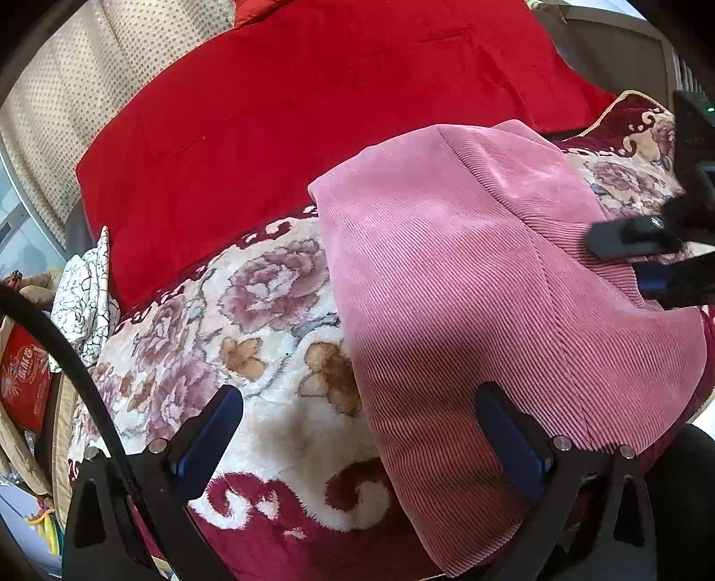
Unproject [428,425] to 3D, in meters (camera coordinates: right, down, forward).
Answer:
(0.032, 0.053, 0.112)

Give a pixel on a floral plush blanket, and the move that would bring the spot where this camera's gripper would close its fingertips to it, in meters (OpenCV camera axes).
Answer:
[250, 322], offset (-0.104, -0.020, 0.128)

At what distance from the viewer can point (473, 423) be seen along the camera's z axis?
0.334 ft

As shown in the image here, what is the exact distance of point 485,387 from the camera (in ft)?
0.318

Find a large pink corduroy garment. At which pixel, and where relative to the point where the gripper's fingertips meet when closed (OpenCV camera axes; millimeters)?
[469, 277], offset (54, -49, -9)

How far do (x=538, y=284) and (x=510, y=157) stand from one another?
0.094 m

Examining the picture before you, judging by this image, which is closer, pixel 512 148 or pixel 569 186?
pixel 569 186

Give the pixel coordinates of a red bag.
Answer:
[25, 380]

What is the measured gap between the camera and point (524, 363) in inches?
3.72

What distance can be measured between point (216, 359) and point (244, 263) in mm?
143

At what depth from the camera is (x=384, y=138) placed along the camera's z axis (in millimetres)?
404

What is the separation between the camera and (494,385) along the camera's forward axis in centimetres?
9.7

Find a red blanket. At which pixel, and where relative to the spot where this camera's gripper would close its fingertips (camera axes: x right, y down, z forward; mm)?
(313, 112), offset (-77, -385, 266)

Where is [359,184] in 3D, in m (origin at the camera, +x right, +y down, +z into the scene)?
(0.003, -0.091, 0.189)

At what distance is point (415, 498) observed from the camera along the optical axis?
0.332 feet

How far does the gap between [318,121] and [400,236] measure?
0.391 m

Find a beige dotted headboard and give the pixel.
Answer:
[67, 90]

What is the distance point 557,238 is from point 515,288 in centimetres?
4.0

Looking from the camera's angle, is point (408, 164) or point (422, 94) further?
point (422, 94)

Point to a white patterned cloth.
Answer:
(87, 300)

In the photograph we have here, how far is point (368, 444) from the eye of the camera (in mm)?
155

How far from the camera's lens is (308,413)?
0.183m

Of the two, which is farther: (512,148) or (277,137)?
(277,137)
